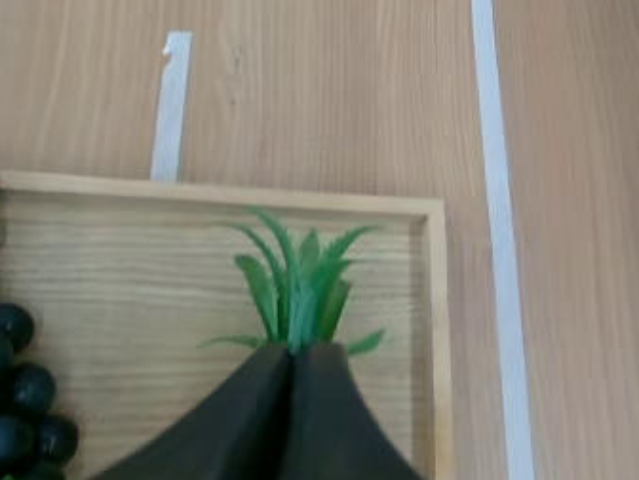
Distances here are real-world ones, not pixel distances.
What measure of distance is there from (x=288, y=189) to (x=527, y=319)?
0.13 m

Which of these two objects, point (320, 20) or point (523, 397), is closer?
point (523, 397)

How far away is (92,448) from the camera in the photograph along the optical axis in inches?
12.17

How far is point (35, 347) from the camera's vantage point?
0.32m

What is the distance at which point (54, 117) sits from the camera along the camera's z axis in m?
0.36

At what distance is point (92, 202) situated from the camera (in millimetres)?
335

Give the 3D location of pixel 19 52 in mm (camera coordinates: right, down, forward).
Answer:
(-147, -93, 369)

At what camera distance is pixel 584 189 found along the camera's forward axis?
1.221ft

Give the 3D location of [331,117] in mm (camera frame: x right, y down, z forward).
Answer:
(7, -63, 373)

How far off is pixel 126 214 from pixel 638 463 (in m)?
0.26

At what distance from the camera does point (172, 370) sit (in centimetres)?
32.1

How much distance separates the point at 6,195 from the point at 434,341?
195mm

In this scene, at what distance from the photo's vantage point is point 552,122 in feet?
1.25

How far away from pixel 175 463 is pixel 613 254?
328 mm

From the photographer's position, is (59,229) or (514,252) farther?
(514,252)

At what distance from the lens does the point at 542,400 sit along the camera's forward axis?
338 millimetres

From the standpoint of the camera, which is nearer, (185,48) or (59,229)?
(59,229)

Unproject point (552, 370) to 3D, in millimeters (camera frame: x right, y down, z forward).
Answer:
(109, 61, 342)

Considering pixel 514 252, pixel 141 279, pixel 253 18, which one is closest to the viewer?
pixel 141 279

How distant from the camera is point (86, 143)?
0.36 metres

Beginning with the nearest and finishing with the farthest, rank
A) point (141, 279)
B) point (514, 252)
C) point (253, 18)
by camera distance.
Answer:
1. point (141, 279)
2. point (514, 252)
3. point (253, 18)

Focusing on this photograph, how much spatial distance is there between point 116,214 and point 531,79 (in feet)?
0.74

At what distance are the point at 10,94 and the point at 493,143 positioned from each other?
0.24m
